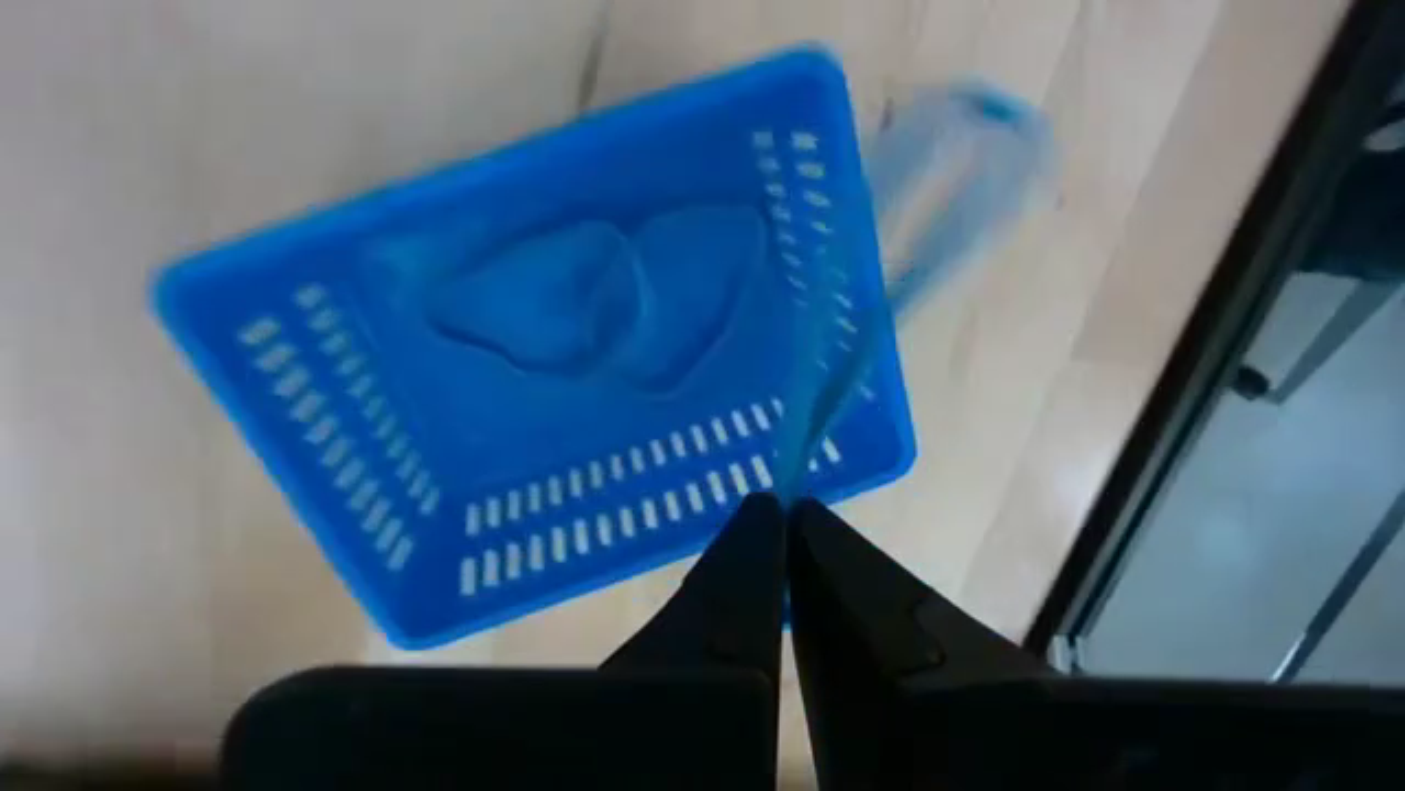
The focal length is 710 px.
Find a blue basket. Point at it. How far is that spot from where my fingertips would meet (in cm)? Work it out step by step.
Where the fingertips would meet: pixel (773, 530), depth ≈ 11.0 cm
Blue basket: pixel (495, 484), depth ≈ 23.1 cm
Forward = object depth - fingertip depth = 23.1 - 11.0 = 12.1 cm
Right of the fingertips ≈ -7.9 cm
Down from the fingertips ≈ 0.6 cm
Total distance = √(forward² + right² + down²) = √(12.1² + (-7.9)² + 0.6²) = 14.5 cm
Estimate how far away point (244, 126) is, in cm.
18.0
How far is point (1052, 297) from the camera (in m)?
0.272
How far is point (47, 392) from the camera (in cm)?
18.9
